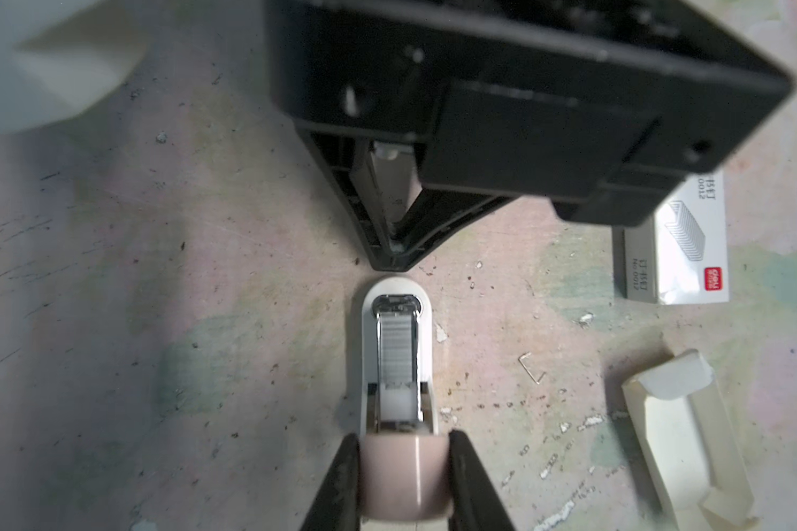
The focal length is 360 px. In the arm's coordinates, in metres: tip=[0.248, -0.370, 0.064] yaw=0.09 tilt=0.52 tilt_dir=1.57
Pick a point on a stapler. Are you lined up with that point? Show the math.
Stapler: at (368, 333)
Where the gripper would land: (399, 446)
Offset right in the image ~ -0.010 m
Offset up in the image ~ 0.018 m
Image right, in the arm's axes = (cos(yaw), sin(yaw)) = (cos(0.09), sin(0.09)) = (0.996, 0.090)
Image up, in the arm's axes = (-sin(yaw), cos(yaw)) = (-0.090, 0.996)
Move = offset right * image right + offset up * image up = -0.010 * (0.996, 0.090) + 0.018 * (-0.090, 0.996) = (-0.012, 0.017) m
Target = tip + move = (0.248, -0.370) + (-0.012, 0.017) = (0.236, -0.353) m
Length of the move = sqrt((-0.012)**2 + 0.017**2) = 0.021 m
Lined up (within 0.02 m)? 0.021 >= 0.02, so no
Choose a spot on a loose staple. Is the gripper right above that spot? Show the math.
Loose staple: at (530, 367)
Where the gripper would land: (399, 446)
Offset right in the image ~ 0.057 m
Offset up in the image ~ 0.002 m
Image right, in the arm's axes = (cos(yaw), sin(yaw)) = (cos(0.09), sin(0.09)) = (0.996, 0.090)
Image up, in the arm's axes = (-sin(yaw), cos(yaw)) = (-0.090, 0.996)
Move = offset right * image right + offset up * image up = 0.057 * (0.996, 0.090) + 0.002 * (-0.090, 0.996) = (0.057, 0.007) m
Target = tip + move = (0.248, -0.370) + (0.057, 0.007) = (0.305, -0.363) m
Length of the move = sqrt(0.057**2 + 0.007**2) = 0.057 m
Lined up (within 0.02 m)? 0.057 >= 0.02, so no
